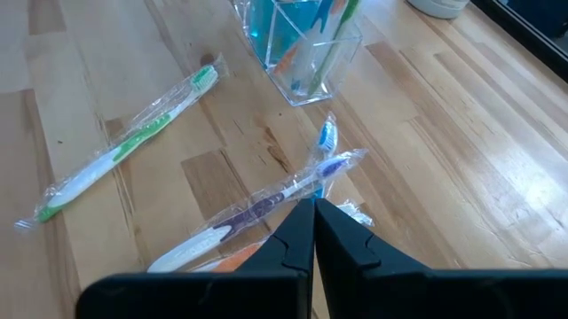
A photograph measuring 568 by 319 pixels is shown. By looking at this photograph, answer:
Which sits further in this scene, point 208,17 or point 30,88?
point 208,17

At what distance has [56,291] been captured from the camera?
6.91 inches

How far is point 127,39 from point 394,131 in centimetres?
29.2

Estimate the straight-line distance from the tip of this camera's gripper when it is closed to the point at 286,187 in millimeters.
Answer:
128

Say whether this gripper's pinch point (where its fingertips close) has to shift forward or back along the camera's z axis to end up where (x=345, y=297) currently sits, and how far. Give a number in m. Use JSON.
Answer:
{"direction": "back", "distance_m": 0.042}

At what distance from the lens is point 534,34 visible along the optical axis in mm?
444

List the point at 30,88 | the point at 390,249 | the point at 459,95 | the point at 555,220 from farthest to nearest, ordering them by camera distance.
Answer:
1. the point at 459,95
2. the point at 555,220
3. the point at 30,88
4. the point at 390,249

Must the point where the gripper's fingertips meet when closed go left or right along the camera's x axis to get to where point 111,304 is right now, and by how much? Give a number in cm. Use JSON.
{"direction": "left", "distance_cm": 3.3}

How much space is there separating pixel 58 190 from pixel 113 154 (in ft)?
0.139

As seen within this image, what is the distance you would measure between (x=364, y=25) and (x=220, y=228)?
0.332 metres

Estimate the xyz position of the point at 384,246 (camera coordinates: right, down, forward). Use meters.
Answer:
(0.023, 0.021, 0.068)

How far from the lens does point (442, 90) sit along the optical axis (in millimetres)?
351

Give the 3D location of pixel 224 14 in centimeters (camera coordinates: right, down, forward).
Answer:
(-7.7, -17.2, 34.3)

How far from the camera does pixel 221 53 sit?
12.12 inches

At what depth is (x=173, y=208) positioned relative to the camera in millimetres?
216

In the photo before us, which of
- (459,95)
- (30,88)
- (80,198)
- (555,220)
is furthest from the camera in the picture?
(459,95)

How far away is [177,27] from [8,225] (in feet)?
0.779

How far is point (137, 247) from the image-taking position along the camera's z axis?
19.7cm

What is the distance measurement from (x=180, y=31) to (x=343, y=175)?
0.234 metres

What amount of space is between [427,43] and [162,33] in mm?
341

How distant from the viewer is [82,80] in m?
0.257

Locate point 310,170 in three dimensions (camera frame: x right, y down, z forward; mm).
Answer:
(18, 11, 248)

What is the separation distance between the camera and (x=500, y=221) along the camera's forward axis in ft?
0.882

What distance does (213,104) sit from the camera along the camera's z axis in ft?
0.894

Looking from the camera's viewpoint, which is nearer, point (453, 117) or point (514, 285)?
point (514, 285)

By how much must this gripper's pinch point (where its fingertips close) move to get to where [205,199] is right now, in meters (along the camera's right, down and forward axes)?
(-0.076, 0.014, 0.115)

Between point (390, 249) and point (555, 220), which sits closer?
point (390, 249)
